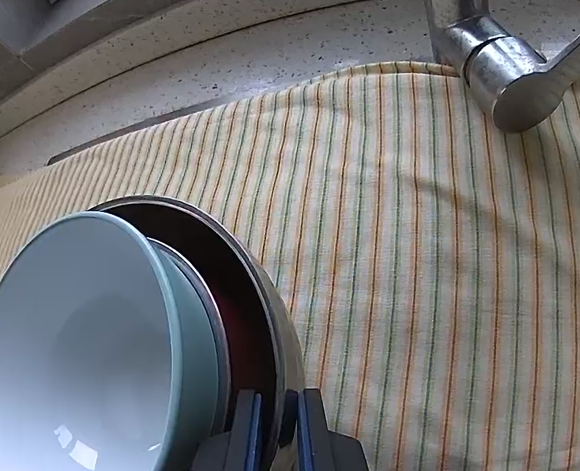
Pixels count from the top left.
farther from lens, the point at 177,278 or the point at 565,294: The point at 565,294
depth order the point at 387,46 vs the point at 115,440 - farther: The point at 387,46
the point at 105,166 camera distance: 0.299 meters
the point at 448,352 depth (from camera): 0.160 meters
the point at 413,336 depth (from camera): 0.168 meters
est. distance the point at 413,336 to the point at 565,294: 0.071 meters
